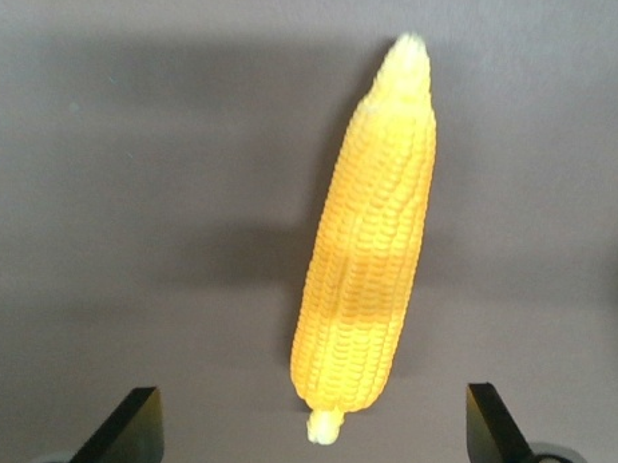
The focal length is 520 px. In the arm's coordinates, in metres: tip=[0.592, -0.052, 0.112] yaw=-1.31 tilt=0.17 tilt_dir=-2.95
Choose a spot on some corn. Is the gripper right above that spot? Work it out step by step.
Corn: pixel (363, 268)
Where the gripper would land: (325, 297)
Gap right in the image ≈ 0.016 m
Gap up in the image ≈ 0.015 m
Image right, in the arm's axes = (cos(yaw), sin(yaw)) = (cos(-1.31), sin(-1.31)) = (0.258, -0.966)
Image up, in the arm's axes = (-sin(yaw), cos(yaw)) = (0.966, 0.258)
Move = gap right × image right + gap up × image up = 0.016 × (0.258, -0.966) + 0.015 × (0.966, 0.258) = (0.019, -0.012) m
Target = tip + move = (0.592, -0.052) + (0.019, -0.012) = (0.611, -0.064) m
Length of the move = √(0.019² + (-0.012)²) = 0.022 m
Lined up (within 0.02 m)? 0.022 ≥ 0.02, so no
